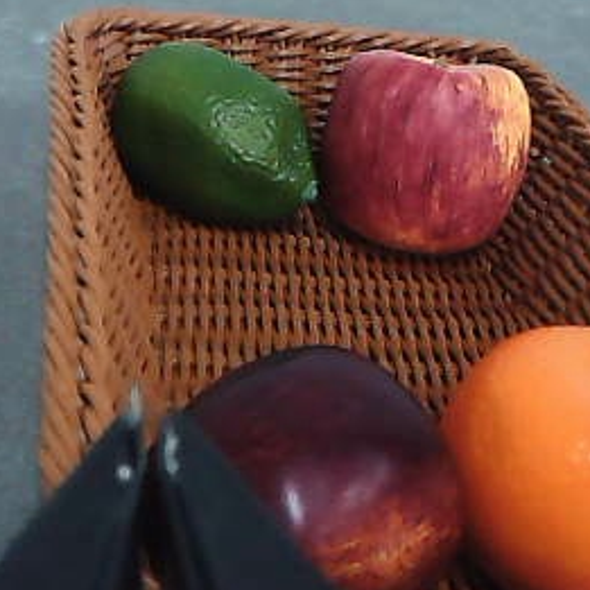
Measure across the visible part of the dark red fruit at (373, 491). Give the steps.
Real span ~ 5.6 cm
Opposite edges: (261, 359), (442, 573)
Span in the image = sqrt((442 - 261)**2 + (573 - 359)**2) = 280 px
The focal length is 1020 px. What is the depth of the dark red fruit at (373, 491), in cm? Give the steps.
Depth = focal length * real span / span in the image = 1020 * 5.6 / 280 = 20.4 cm
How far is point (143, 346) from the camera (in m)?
0.30
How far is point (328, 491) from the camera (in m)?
0.20
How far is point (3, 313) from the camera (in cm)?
33.9
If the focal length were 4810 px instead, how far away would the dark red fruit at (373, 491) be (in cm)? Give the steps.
Depth = focal length * real span / span in the image = 4810 * 5.6 / 280 = 96.2 cm
